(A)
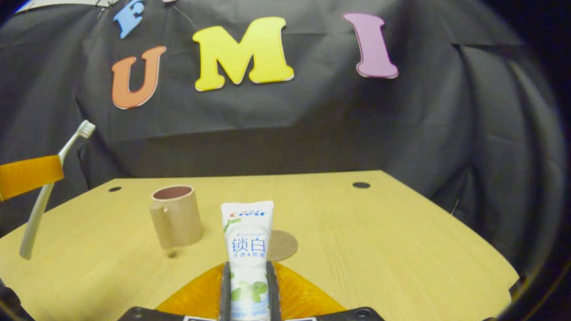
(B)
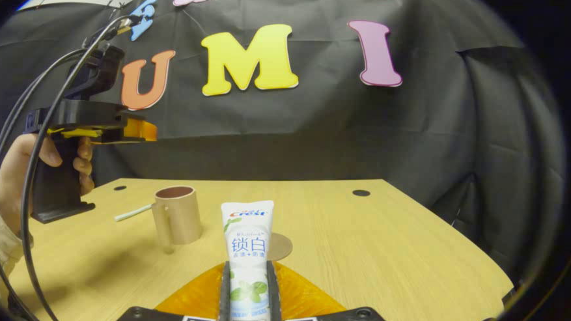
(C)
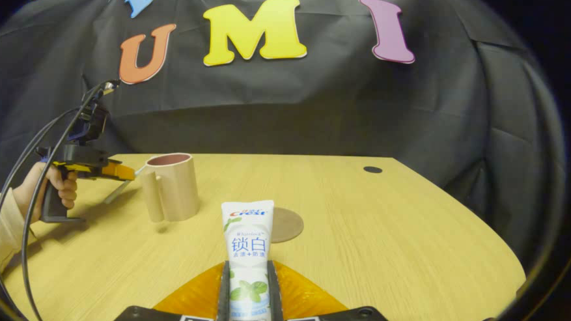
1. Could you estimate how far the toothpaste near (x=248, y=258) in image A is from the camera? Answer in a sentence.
Looking through the camera, the toothpaste near (x=248, y=258) in image A is about 4.8in away.
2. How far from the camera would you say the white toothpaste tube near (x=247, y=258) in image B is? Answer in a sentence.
Relative to the camera, the white toothpaste tube near (x=247, y=258) in image B sits at a depth of 4.8in.
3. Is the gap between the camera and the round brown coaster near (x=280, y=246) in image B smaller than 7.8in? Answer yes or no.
No.
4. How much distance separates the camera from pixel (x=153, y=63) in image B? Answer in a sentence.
Pixel (x=153, y=63) in image B lies at roughly 26.8in from the camera.
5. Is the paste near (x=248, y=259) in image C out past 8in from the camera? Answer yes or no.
No.
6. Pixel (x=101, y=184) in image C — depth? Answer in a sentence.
Pixel (x=101, y=184) in image C sits 15.6in from the camera.
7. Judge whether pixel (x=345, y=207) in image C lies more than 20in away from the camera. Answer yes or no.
No.
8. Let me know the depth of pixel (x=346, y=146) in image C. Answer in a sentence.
The distance between the lens and pixel (x=346, y=146) in image C is 26.1in.
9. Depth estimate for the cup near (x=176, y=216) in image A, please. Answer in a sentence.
The depth at the cup near (x=176, y=216) in image A is 11.4in.
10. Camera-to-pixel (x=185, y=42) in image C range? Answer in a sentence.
The distance from the camera to pixel (x=185, y=42) in image C comes out to 23.1in.
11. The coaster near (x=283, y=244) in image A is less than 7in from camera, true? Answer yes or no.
No.
